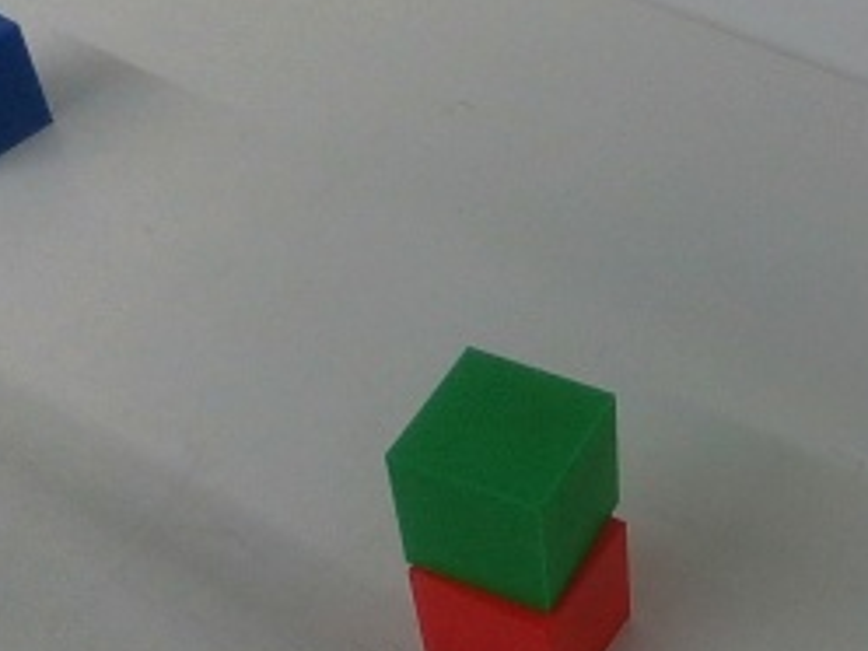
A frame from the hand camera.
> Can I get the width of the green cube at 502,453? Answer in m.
0.07 m
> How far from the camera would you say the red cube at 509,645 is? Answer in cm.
50 cm
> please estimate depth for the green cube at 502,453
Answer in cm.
45 cm
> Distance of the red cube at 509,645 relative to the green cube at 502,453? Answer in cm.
7 cm
